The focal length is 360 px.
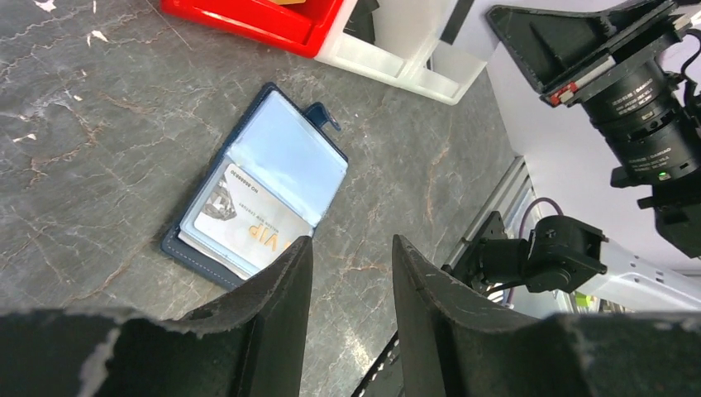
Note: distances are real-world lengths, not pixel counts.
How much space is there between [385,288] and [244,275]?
16.9 centimetres

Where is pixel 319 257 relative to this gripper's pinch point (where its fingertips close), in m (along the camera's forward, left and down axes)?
(0.163, 0.030, 0.032)

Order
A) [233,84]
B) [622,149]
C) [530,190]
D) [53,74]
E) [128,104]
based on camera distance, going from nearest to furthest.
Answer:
[53,74], [128,104], [233,84], [622,149], [530,190]

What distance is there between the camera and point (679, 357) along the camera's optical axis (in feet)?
0.102

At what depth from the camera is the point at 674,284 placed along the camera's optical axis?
401 millimetres

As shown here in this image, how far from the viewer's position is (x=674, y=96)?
280 millimetres

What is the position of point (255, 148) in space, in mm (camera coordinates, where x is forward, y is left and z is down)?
(267, 76, -38)

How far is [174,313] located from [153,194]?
7.6cm

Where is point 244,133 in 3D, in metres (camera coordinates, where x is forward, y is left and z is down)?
(0.263, 0.083, -0.049)

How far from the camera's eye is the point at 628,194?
0.655 m

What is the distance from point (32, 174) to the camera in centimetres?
18.2

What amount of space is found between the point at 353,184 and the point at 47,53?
0.788 feet

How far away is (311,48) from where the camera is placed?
0.943 ft

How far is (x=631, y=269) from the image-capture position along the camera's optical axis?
406 millimetres

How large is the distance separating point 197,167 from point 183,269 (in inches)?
2.70

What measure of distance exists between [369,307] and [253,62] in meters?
0.245

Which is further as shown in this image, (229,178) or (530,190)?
(530,190)

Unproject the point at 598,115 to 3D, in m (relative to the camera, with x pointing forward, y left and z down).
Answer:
(0.297, -0.203, -0.071)

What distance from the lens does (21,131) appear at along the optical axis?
0.181m

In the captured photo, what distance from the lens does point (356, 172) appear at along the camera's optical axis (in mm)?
361

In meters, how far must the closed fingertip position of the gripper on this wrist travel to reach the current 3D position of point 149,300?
0.145

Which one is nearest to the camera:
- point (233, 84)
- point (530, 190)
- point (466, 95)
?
point (233, 84)

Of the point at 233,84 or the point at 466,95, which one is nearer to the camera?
the point at 233,84

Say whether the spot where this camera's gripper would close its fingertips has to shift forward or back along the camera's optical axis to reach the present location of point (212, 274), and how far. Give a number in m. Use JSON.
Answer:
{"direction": "forward", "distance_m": 0.086}

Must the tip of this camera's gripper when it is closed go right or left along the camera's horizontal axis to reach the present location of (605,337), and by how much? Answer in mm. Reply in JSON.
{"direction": "right", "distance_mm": 25}

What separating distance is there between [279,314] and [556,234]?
16.95 inches

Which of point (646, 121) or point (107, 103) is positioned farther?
point (646, 121)
